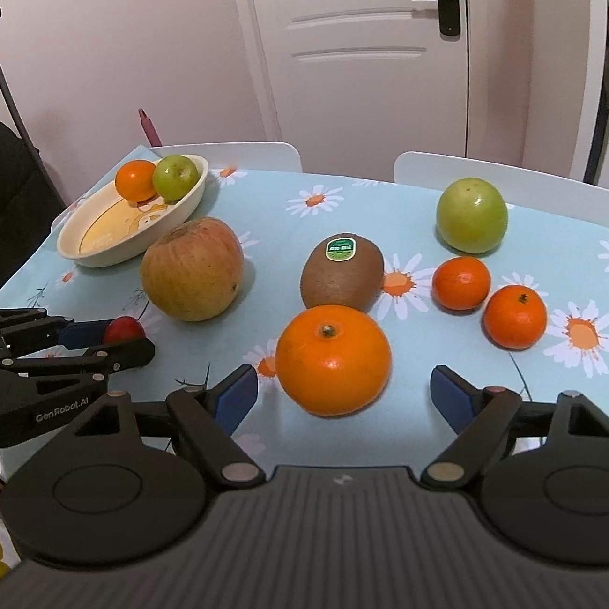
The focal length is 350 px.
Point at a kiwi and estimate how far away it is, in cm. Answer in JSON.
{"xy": [341, 272], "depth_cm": 20.3}
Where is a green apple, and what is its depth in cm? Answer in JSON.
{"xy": [471, 214], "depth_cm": 22.2}
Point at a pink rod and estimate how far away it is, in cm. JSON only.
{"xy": [148, 125], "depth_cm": 52.9}
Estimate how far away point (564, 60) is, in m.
0.30
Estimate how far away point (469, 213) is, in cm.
22.2
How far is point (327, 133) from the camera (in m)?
1.27
